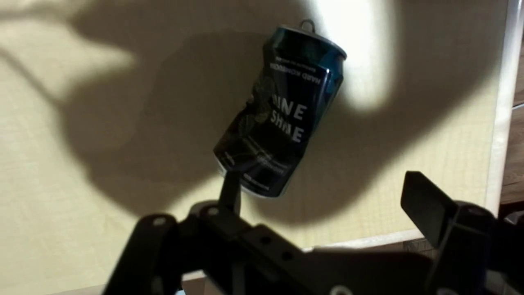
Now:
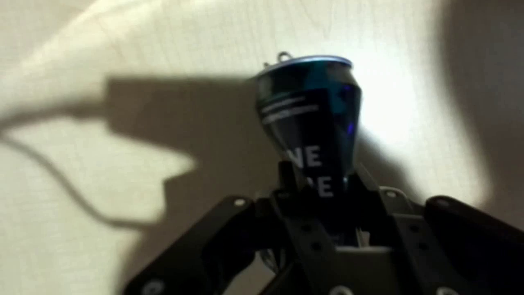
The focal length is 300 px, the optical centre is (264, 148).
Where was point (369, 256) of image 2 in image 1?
on the gripper
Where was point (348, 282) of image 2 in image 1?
on the gripper
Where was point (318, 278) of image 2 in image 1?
on the gripper
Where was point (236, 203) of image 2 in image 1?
on the gripper
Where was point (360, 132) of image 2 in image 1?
hidden
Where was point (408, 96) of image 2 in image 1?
hidden
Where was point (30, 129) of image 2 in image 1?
out of view
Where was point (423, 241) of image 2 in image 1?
on the gripper
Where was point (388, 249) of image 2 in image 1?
on the gripper
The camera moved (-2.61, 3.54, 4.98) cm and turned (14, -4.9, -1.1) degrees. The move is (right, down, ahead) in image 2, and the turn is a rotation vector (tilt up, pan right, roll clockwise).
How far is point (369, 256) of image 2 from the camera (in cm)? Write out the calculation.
Match in image 1: it moves with the camera, so can't triangulate
Depth ~ 9.3 cm
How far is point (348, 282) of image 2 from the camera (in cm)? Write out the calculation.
Match in image 1: it moves with the camera, so can't triangulate
Depth ~ 7.4 cm
